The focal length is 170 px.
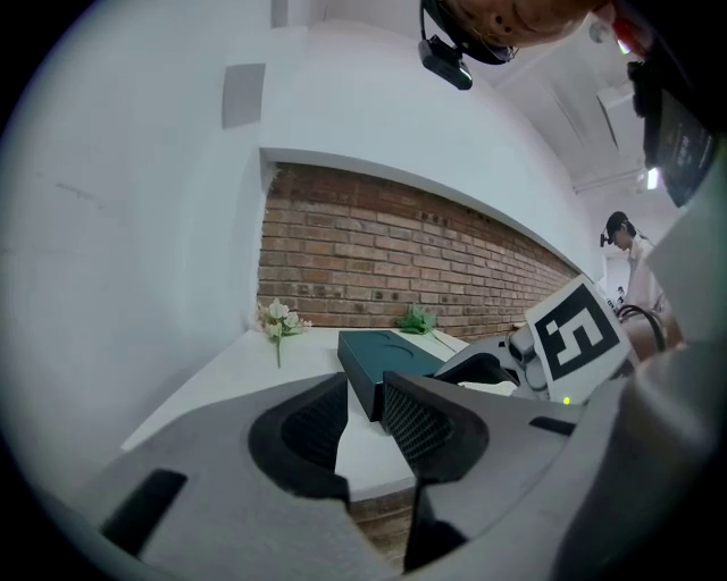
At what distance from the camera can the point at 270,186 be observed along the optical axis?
0.604m

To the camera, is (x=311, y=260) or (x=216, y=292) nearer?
(x=216, y=292)

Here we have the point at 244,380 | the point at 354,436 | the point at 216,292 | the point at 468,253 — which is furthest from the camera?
the point at 468,253

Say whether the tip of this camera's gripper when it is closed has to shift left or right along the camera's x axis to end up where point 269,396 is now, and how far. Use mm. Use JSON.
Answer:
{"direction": "left", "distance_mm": 55}

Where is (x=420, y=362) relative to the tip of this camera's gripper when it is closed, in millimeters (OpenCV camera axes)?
(93, 75, 169)

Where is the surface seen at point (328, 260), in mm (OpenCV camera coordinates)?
(-141, -121, 685)

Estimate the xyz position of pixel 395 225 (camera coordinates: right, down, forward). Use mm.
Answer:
(150, -301, 757)

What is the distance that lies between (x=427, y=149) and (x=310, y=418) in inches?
37.08

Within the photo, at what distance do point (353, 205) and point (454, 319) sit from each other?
2.565 ft

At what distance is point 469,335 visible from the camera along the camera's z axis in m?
0.913

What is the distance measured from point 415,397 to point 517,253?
1.533 metres

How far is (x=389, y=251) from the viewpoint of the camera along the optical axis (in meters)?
0.753

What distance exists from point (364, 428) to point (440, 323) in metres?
0.763

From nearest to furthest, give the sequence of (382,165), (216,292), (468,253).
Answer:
(216,292) → (382,165) → (468,253)

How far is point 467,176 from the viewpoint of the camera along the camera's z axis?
0.684 metres

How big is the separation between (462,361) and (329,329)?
1.806 ft

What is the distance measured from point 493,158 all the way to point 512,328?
47.33 inches

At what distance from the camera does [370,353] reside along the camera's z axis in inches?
12.21

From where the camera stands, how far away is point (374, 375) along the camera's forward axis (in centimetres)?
23.1

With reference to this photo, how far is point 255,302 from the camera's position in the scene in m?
0.605

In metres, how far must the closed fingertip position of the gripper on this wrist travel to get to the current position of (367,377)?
0.146

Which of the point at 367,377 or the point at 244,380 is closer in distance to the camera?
the point at 367,377

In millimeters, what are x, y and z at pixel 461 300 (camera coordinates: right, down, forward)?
(550, 57, 879)

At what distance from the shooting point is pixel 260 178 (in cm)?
53.2

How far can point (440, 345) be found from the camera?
559 millimetres

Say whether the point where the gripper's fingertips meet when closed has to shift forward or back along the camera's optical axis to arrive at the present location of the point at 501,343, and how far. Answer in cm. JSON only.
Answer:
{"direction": "forward", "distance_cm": 4.3}

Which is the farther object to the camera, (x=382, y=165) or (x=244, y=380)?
(x=382, y=165)
